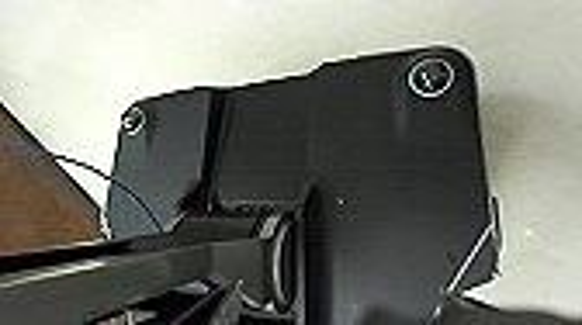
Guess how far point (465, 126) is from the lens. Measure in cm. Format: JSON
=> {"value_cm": 39.6}
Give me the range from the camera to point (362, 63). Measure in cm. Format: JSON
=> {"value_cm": 45.6}
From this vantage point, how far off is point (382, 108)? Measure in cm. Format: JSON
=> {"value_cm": 43.5}
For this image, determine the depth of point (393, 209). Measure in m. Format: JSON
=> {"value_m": 0.408}
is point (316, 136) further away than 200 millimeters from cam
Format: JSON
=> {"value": true}
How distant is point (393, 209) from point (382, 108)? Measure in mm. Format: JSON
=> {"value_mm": 139}
